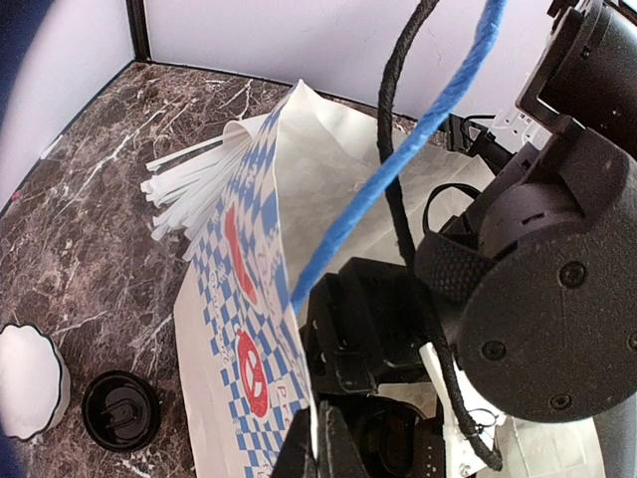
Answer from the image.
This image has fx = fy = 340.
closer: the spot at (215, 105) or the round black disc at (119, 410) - the round black disc at (119, 410)
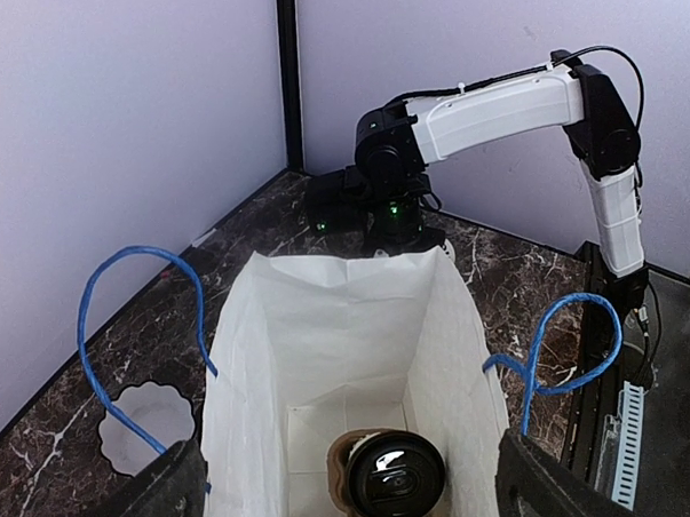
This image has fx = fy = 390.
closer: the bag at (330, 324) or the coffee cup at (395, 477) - the coffee cup
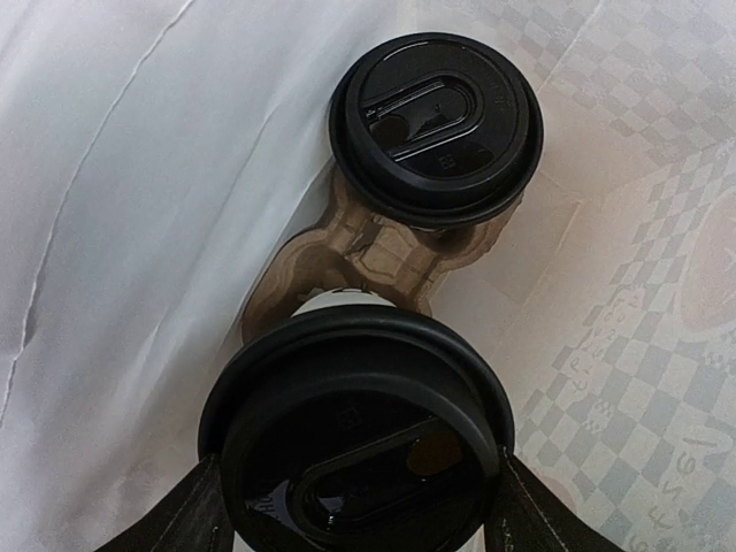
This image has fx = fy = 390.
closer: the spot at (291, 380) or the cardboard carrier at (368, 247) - the spot at (291, 380)
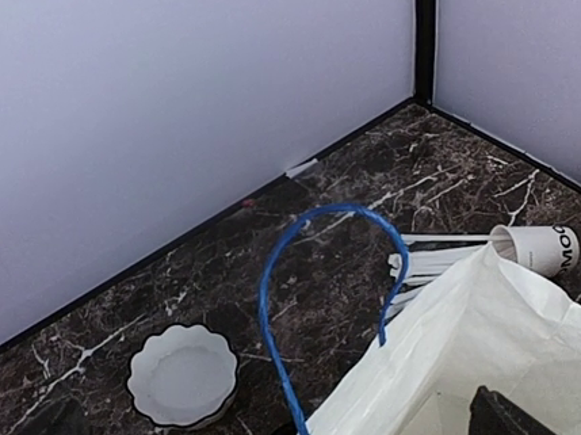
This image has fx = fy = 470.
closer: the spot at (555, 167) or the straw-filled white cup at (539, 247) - the straw-filled white cup at (539, 247)
